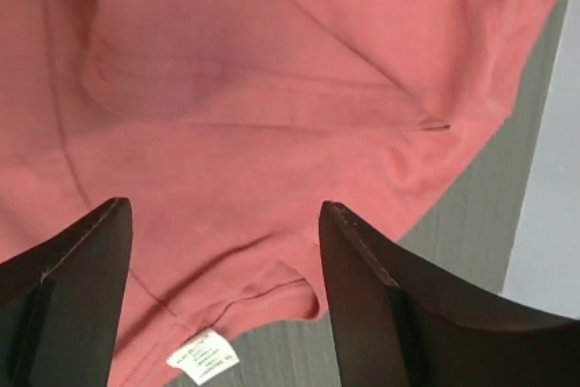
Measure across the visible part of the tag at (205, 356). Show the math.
Real span ~ 2.6 cm
Edge pixels: (184, 371), (228, 342)
Apparent span = sqrt((228 - 184)**2 + (371 - 342)**2) = 53 px
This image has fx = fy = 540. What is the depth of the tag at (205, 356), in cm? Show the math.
Distance = focal length * real span / apparent span = 540 * 2.6 / 53 = 26.5 cm
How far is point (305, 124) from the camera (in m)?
0.246
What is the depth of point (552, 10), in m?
0.320
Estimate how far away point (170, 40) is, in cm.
18.8
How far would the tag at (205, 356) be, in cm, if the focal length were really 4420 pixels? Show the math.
Distance = focal length * real span / apparent span = 4420 * 2.6 / 53 = 216.8 cm
